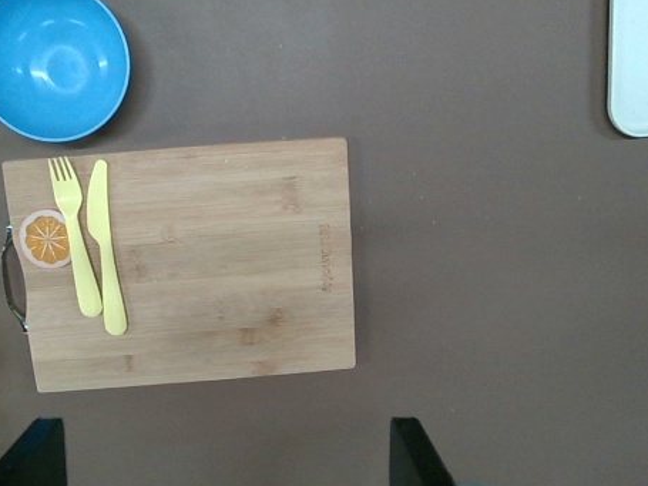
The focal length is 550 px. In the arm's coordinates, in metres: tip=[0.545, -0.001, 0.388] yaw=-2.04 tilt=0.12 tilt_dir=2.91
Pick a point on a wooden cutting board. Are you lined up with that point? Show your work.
Wooden cutting board: pixel (232, 233)
Where the gripper would land: (241, 205)
Offset right in the image ≈ -0.009 m
Offset up in the image ≈ -0.027 m
Image right, in the arm's axes = (cos(yaw), sin(yaw)) = (cos(-2.04), sin(-2.04)) = (-0.452, -0.892)
Image up, in the arm's axes = (-sin(yaw), cos(yaw)) = (0.892, -0.452)
Move = offset right * image right + offset up * image up = -0.009 * (-0.452, -0.892) + (-0.027) * (0.892, -0.452) = (-0.020, 0.020) m
Goal = tip + move = (0.545, -0.001) + (-0.020, 0.020) = (0.525, 0.019) m
Distance to move = sqrt((-0.020)^2 + 0.020^2) = 0.028 m
Lined up (within 0.02 m)? 0.028 >= 0.02, so no
